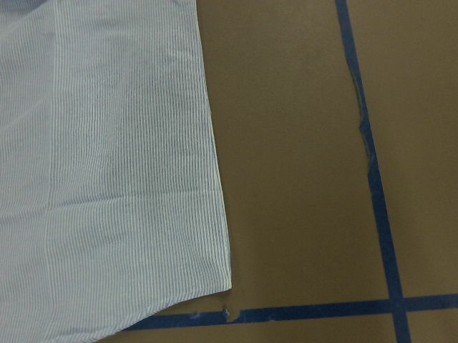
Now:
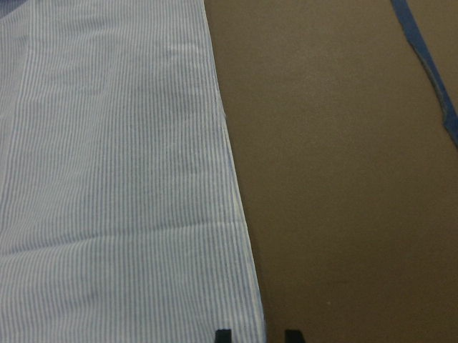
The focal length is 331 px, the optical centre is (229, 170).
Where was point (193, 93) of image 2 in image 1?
[188, 94]
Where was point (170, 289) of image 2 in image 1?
[173, 231]
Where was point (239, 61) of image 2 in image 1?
[222, 68]
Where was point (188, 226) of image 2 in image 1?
[184, 191]
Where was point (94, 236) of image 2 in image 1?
[121, 196]
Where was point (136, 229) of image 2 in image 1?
[149, 192]
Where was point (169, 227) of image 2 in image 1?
[172, 192]
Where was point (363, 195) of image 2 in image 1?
[299, 175]
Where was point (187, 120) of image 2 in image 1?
[183, 115]
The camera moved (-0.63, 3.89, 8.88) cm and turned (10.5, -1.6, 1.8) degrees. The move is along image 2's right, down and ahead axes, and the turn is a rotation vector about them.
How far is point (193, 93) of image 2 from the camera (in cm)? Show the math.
Match in image 1: (188, 94)
Lens distortion: small
Without the rotation = (188, 94) rotated by (-10.5, 1.6, -1.8) degrees = (197, 157)
Parallax in y = 157 - 93 = 64 px
Pixels from centre = 157 - 170 = -13 px
Depth = (focal length · move down - pixels from centre · move ahead) / parallax = (331 · 3.89 - (-13) · 8.88) / 64 = (1287.59 - (-115.44)) / 64 = 1403.03 / 64 = 21.9 cm
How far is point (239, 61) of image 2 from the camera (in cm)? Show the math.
Match in image 1: (222, 68)
Lens distortion: small
Without the rotation = (222, 68) rotated by (-10.5, 1.6, -1.8) degrees = (229, 132)
Parallax in y = 132 - 61 = 71 px
Pixels from centre = 132 - 170 = -38 px
Depth = (focal length · move down - pixels from centre · move ahead) / parallax = (331 · 3.89 - (-38) · 8.88) / 71 = (1287.59 - (-337.44)) / 71 = 1625.03 / 71 = 22.9 cm
